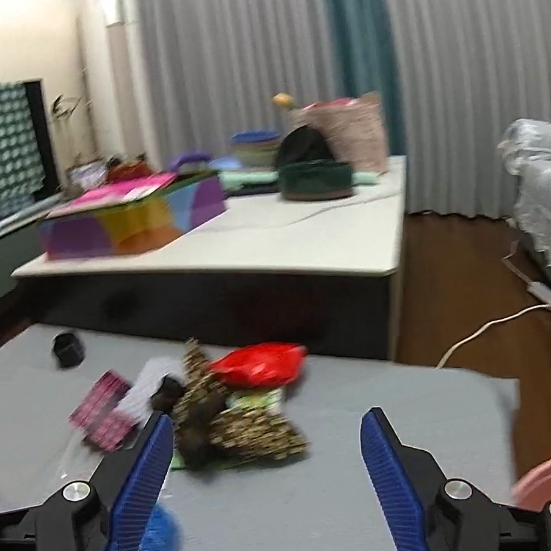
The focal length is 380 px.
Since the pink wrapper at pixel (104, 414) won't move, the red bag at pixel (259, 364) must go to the left in the image to meet it.
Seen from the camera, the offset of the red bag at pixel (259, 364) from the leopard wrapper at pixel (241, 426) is 0.5in right, 1.7in up and 2.1in forward.
